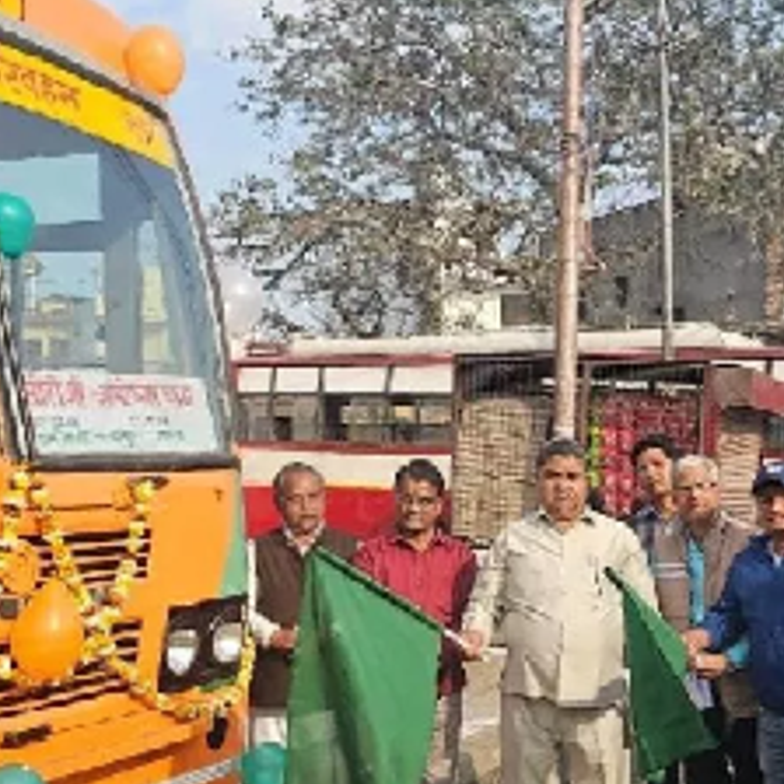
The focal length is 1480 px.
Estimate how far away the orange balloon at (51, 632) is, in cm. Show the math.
Edges: (47, 579), (47, 685)
Actual span: about 27.2 cm
Apparent span = 685 - 579 = 106 px
Depth = focal length * actual span / apparent span = 1480 * 27.2 / 106 = 379.8 cm
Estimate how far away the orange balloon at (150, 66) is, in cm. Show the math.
Edges: (154, 24), (154, 96)
Actual span: about 23.8 cm
Apparent span = 96 - 24 = 72 px
Depth = focal length * actual span / apparent span = 1480 * 23.8 / 72 = 489.2 cm
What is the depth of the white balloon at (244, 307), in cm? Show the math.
Edges: (235, 262), (244, 341)
Actual span: about 28.6 cm
Apparent span = sqrt((244 - 235)^2 + (341 - 262)^2) = 80 px
Depth = focal length * actual span / apparent span = 1480 * 28.6 / 80 = 529.1 cm
